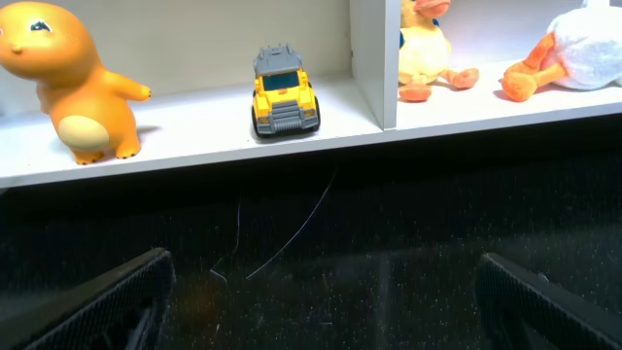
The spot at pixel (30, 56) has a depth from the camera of 0.24 m.
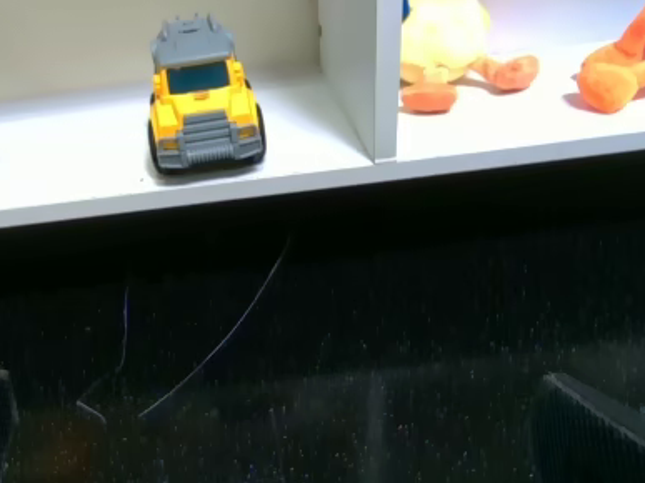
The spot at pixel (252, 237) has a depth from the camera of 0.43 m.
